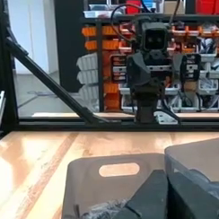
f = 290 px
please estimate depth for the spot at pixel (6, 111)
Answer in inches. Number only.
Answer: 30.8
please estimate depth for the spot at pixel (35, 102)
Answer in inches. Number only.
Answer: 139.3
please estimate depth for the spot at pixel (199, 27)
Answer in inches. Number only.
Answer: 85.0
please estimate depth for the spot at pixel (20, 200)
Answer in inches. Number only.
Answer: 17.7
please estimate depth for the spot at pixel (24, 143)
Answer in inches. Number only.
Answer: 27.6
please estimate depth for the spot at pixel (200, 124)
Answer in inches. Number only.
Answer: 29.8
